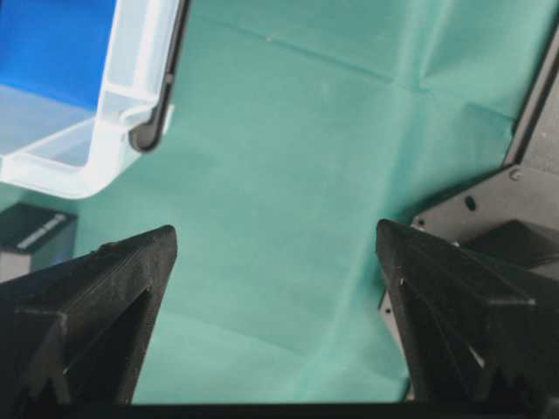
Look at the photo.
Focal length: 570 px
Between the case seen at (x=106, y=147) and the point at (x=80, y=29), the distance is 17.2 cm.
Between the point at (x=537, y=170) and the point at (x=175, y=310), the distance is 30.9 cm.
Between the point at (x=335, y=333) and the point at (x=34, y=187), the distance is 29.0 cm.
